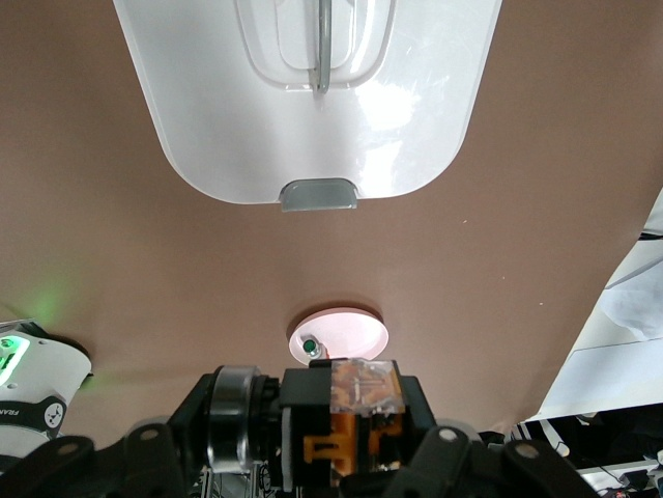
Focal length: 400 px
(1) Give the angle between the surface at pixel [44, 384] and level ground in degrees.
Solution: 82
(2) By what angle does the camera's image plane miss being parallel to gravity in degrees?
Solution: 46
